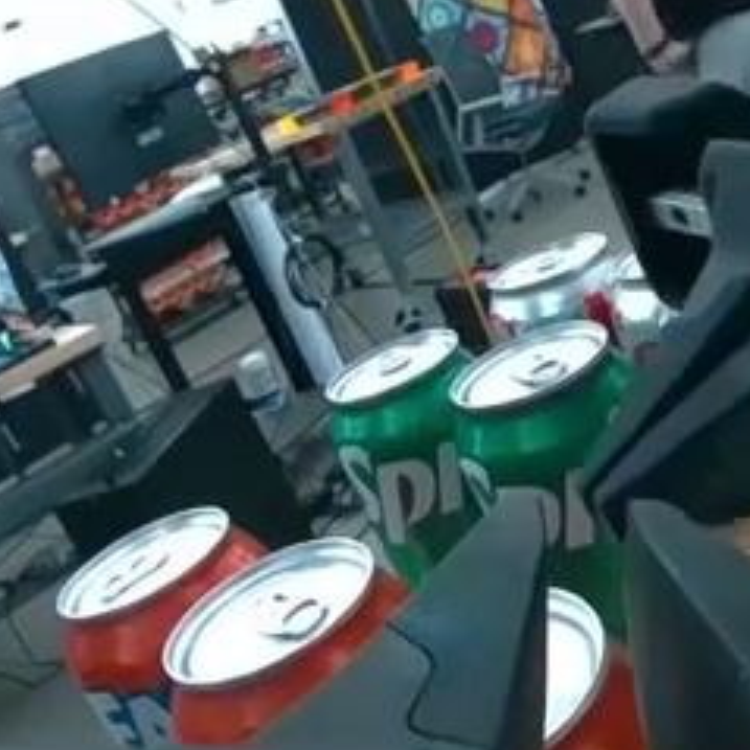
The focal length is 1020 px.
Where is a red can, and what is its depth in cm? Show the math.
Location: (145, 578)
Edges: (93, 704), (197, 510)
Apparent span = √((197 − 93)² + (704 − 510)²) = 220 px
Actual span ≈ 6.3 cm
Distance from the camera = focal length × actual span / apparent span = 1020 × 6.3 / 220 = 29.2 cm
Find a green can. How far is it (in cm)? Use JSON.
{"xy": [390, 390], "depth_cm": 35.8}
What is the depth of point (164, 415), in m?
2.648
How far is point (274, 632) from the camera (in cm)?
23.0
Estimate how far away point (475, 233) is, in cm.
478.3
